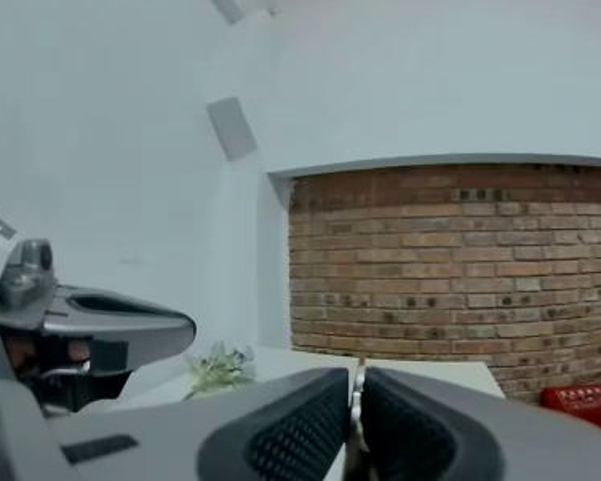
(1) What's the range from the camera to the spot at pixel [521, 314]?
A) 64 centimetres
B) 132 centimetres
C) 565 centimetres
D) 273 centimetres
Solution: A
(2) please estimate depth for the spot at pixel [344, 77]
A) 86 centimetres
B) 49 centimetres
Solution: A
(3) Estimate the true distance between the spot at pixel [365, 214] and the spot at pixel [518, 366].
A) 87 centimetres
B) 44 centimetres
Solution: A
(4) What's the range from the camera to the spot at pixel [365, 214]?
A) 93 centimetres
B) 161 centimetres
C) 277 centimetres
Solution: A
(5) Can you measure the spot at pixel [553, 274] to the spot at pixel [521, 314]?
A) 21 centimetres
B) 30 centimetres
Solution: A
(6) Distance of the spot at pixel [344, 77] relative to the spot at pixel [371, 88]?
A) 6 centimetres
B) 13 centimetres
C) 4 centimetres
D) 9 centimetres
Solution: B
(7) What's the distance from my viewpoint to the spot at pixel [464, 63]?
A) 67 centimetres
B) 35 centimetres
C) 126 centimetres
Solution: A
